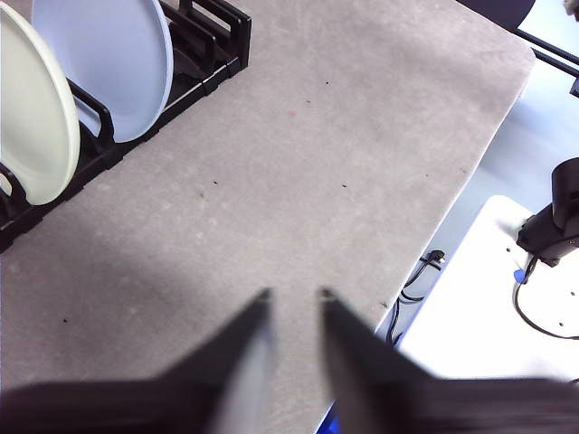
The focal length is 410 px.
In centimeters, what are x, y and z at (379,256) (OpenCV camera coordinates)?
(10.0, 4.7, 49.3)

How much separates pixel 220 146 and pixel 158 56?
0.134 meters

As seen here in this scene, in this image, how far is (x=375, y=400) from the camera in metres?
0.070

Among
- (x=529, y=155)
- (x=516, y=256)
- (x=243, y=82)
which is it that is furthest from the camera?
(x=529, y=155)

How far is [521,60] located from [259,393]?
81.9 centimetres

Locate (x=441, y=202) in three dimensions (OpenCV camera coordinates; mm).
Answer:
(194, -21, 548)

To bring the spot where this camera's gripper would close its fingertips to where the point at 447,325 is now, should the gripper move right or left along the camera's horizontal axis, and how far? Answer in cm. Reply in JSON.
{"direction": "right", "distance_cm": 17.1}

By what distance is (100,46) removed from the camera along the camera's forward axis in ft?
1.494

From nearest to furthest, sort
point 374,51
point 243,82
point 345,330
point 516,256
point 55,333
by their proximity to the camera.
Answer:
1. point 345,330
2. point 55,333
3. point 516,256
4. point 243,82
5. point 374,51

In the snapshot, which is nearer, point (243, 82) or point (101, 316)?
point (101, 316)

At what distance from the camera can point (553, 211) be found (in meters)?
0.477

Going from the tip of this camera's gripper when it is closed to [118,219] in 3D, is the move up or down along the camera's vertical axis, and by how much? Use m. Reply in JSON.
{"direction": "up", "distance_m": 0.025}

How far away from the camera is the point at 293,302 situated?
44.5 centimetres

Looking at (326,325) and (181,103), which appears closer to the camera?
(326,325)

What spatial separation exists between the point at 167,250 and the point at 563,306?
47.2 centimetres

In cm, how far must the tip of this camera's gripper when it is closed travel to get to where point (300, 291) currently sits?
32.5

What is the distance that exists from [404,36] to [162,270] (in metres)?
0.563

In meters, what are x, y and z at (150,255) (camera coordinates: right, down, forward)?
(-0.156, 0.041, 0.440)

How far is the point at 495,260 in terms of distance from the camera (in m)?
0.517

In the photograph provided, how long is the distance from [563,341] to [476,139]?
298mm

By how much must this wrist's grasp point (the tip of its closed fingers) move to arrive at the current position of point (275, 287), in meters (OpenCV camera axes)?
(-0.023, 0.050, 0.316)

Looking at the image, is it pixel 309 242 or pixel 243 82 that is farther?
pixel 243 82

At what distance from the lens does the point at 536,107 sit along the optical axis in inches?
71.59

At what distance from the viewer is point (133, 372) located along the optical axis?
38.5 centimetres

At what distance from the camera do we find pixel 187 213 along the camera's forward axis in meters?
0.472

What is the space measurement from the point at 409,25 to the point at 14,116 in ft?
2.032

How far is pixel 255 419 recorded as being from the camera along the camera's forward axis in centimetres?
9.9
